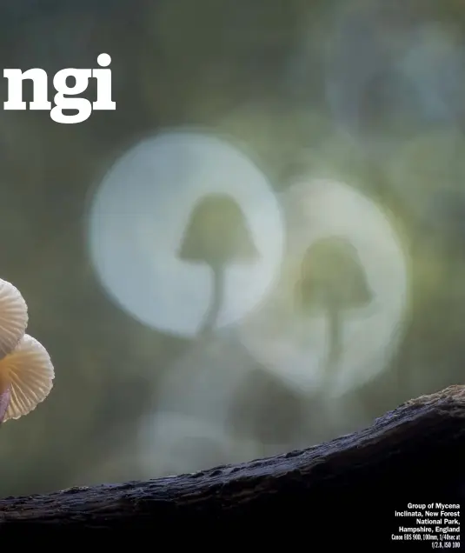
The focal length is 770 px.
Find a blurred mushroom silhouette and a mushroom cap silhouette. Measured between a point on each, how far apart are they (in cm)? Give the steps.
Blurred mushroom silhouette: pixel (333, 289), depth ≈ 16.6 cm
Mushroom cap silhouette: pixel (217, 233), depth ≈ 16.7 cm
Offset across the image ≈ 2.8 cm
Depth offset = 16.7 − 16.6 = 0.1 cm
Distance = √(offset across the image² + depth offset²) = √(2.8² + 0.1²) = 2.8 cm
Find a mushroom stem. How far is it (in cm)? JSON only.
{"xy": [333, 339], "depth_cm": 16.5}
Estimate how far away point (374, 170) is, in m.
0.166
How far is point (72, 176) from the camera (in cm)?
17.0
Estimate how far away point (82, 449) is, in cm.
16.8
